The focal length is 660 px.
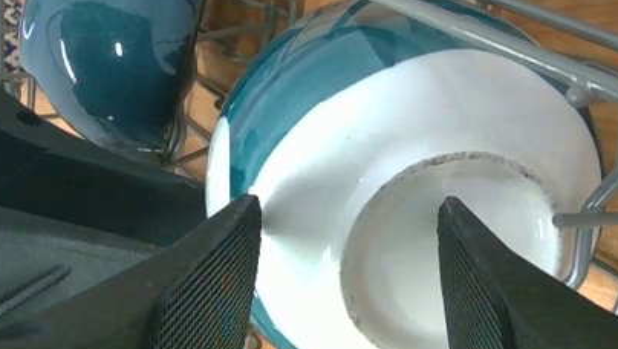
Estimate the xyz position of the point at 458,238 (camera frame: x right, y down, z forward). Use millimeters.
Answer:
(27, 11, 115)

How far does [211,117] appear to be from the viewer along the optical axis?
37.4 centimetres

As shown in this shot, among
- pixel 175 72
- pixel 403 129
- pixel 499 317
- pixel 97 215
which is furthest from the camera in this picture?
pixel 175 72

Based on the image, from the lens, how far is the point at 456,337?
0.115 meters

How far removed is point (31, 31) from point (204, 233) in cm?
20.9

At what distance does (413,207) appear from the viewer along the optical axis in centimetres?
14.9

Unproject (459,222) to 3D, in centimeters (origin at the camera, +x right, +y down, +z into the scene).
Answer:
(2.8, 0.9, 12.2)

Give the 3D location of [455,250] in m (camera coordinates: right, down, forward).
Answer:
(0.027, 0.014, 0.119)

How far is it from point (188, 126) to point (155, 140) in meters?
0.085

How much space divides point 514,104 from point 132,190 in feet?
0.389

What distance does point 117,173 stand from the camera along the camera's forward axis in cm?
20.8

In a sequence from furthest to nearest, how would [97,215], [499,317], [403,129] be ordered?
[97,215] → [403,129] → [499,317]

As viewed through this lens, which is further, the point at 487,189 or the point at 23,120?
the point at 23,120

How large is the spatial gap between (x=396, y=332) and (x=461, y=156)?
4.4 centimetres

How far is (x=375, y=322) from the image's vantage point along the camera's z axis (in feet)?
0.507

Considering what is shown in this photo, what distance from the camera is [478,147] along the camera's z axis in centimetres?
14.6

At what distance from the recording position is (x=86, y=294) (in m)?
0.095

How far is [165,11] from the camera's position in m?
0.283

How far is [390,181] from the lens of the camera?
145mm

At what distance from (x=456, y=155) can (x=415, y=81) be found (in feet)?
0.063

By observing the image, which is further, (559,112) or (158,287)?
(559,112)
